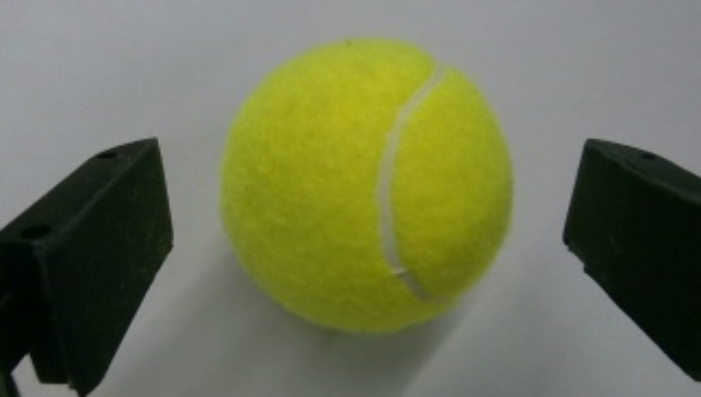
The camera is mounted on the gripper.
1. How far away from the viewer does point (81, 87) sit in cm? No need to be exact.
15 cm
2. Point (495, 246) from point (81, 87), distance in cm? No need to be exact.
14 cm
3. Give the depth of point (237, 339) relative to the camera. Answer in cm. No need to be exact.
12 cm
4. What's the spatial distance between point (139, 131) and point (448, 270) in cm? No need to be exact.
11 cm
